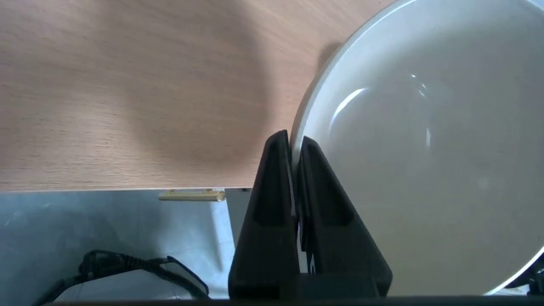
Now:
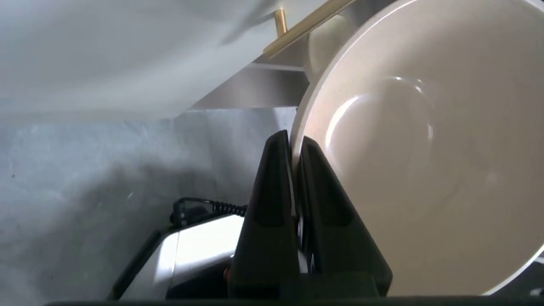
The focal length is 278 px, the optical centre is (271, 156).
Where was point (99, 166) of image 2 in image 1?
[10, 215]
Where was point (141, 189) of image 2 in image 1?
[52, 240]
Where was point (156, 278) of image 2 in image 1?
out of view
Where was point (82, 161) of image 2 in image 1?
out of view
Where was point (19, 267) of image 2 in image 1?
out of view
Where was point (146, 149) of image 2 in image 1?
[67, 201]
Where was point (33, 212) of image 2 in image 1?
out of view
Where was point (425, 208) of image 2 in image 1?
out of view
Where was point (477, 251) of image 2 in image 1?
out of view
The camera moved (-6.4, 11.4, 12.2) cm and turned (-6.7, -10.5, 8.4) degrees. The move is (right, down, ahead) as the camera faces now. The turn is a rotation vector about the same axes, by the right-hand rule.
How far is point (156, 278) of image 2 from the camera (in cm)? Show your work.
In image 1: out of view, so can't triangulate
Depth: about 47.5 cm
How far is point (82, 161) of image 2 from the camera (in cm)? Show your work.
In image 1: out of view, so can't triangulate
Depth: about 61.0 cm
